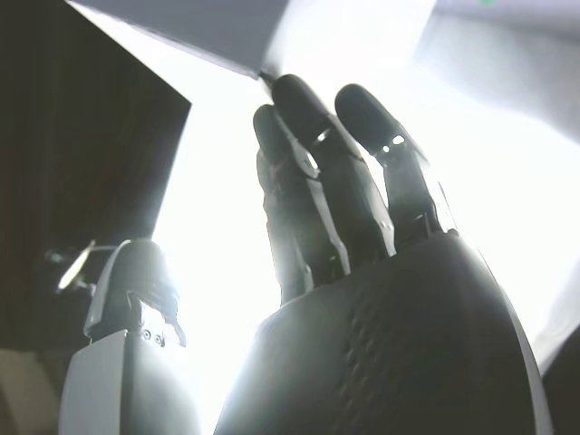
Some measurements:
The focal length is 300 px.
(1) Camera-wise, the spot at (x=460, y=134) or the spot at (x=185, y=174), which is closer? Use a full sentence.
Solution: Of the spot at (x=185, y=174) and the spot at (x=460, y=134), the one nearer the lens is the spot at (x=460, y=134).
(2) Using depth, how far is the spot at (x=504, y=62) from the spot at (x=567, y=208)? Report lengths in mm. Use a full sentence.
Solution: The distance separating the spot at (x=504, y=62) and the spot at (x=567, y=208) is roughly 155 mm.
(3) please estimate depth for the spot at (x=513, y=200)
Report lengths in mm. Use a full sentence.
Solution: Looking through the camera, the spot at (x=513, y=200) is about 278 mm away.
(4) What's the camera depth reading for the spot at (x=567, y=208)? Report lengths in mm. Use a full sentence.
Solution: The spot at (x=567, y=208) sits 256 mm from the camera.
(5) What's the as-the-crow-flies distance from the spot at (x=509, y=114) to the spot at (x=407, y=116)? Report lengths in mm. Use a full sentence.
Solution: The straight-line distance between the spot at (x=509, y=114) and the spot at (x=407, y=116) is 98 mm.
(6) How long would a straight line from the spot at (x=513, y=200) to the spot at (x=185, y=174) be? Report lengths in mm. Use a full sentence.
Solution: A string stretched from the spot at (x=513, y=200) to the spot at (x=185, y=174) would measure 486 mm.
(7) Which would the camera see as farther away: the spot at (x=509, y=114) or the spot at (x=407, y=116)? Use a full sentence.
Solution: When the spot at (x=509, y=114) and the spot at (x=407, y=116) are compared by camera distance, the farther is the spot at (x=407, y=116).
